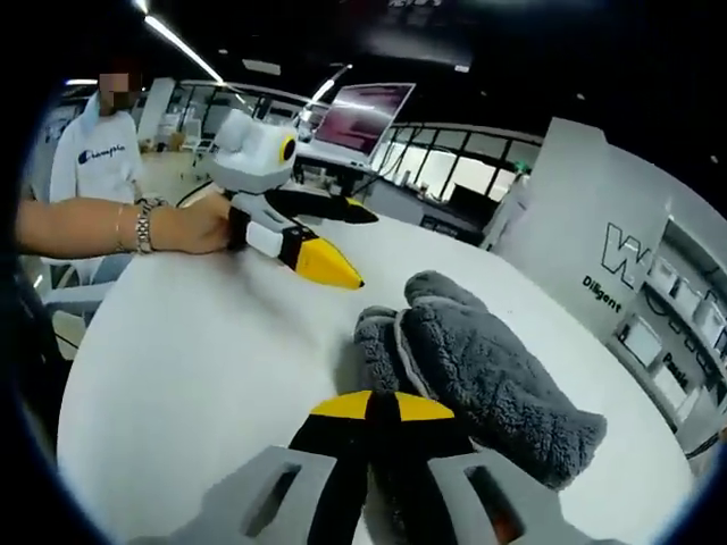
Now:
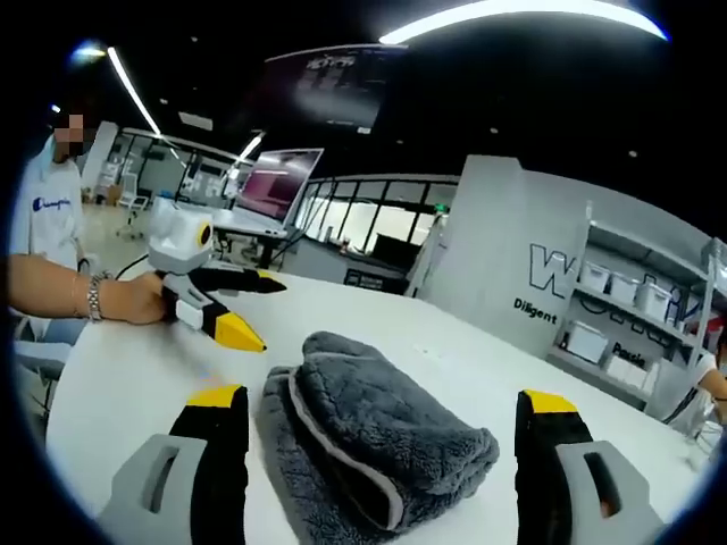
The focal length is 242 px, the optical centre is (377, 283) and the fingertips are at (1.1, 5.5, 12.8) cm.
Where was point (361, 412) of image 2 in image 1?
[488, 380]
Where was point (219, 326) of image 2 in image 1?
[305, 253]
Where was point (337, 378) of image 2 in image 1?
[459, 332]
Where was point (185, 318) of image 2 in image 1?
[258, 244]
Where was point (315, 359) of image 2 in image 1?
[431, 304]
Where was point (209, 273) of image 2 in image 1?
[289, 195]
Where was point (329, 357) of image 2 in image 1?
[447, 303]
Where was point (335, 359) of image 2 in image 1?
[453, 307]
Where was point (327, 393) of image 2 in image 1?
[448, 350]
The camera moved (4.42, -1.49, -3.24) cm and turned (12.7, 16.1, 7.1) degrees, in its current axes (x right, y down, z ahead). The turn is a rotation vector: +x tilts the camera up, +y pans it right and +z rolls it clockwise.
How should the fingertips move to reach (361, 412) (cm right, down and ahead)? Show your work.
Same point in image 1: (488, 380)
Lens distortion: too large to triangulate
Estimated depth: about 13.6 cm
Right of the camera: about -1.0 cm
Down from the camera: about 8.1 cm
From the fingertips = (right, down, depth) - fingertips = (-1.0, 8.1, 13.6) - (1.1, 5.5, 12.8) = (-2.1, 2.6, 0.8) cm
Is that point where the fingertips would close? no
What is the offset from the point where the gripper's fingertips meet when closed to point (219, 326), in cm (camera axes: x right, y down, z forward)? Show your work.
Same point in image 1: (305, 253)
Lens distortion: too large to triangulate
Estimated depth: about 17.3 cm
Right of the camera: about -13.6 cm
Down from the camera: about 3.7 cm
From the fingertips = (right, down, depth) - fingertips = (-13.6, 3.7, 17.3) - (1.1, 5.5, 12.8) = (-14.7, -1.8, 4.5) cm
Is that point where the fingertips would close? no
